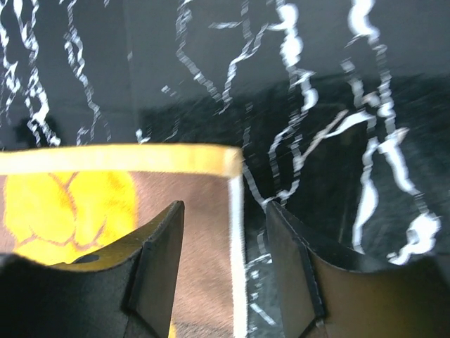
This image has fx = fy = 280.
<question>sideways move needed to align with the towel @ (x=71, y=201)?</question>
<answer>Left 0.108 meters</answer>
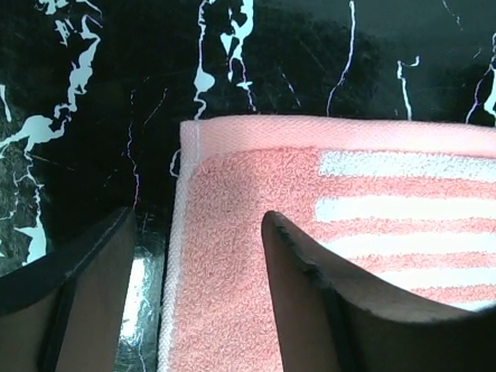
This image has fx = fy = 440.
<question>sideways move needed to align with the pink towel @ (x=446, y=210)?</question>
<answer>Right 0.108 meters</answer>
